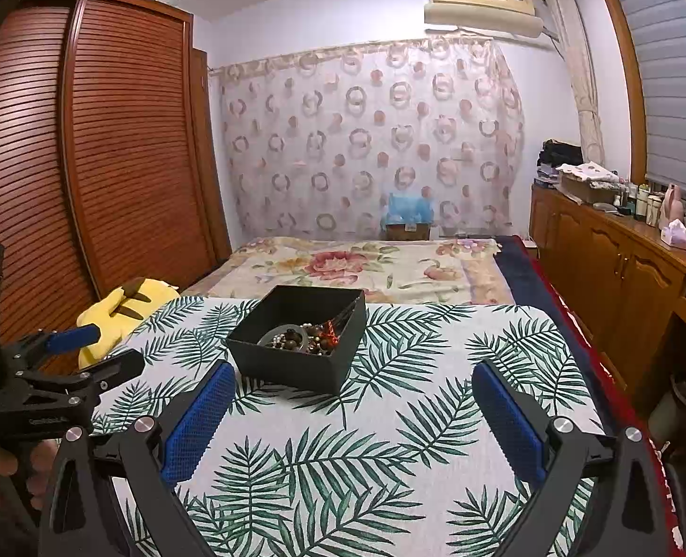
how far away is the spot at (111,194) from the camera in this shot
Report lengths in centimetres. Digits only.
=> 76.7
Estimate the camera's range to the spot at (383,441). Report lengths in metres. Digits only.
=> 0.228
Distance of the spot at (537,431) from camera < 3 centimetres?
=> no
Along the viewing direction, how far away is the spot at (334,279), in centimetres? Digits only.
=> 118.4
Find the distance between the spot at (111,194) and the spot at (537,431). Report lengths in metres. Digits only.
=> 1.189
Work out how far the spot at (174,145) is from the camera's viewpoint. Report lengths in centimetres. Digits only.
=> 106.7
